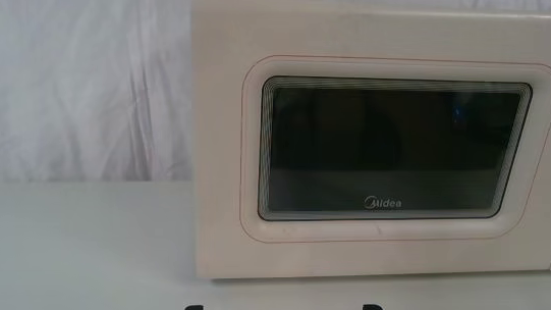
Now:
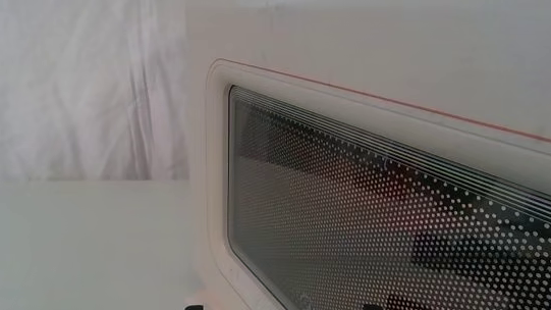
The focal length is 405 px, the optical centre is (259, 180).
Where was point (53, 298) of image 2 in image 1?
[55, 299]
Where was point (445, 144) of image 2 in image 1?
moved
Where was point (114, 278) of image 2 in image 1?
[116, 279]
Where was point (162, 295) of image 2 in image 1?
[164, 296]
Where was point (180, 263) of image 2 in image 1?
[182, 264]
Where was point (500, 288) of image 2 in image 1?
moved
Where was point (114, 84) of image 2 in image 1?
[114, 85]
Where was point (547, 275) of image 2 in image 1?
moved
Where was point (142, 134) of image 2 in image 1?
[142, 135]
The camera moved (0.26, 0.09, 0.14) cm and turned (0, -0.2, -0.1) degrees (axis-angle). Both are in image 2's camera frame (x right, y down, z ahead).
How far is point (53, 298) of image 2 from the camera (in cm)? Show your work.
Same point in image 1: (55, 299)
Lens distortion: small
With the camera's turn undone = (55, 299) rotated by (0, 0.2, 0.1) degrees = (57, 298)
Disparity in x = 57 − 53 = 4 px, too small to triangulate
Depth by eye ≈ 36.5 cm
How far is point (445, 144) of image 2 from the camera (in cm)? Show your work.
Same point in image 1: it moved, so can't triangulate
Depth by eye ≈ 13.4 cm
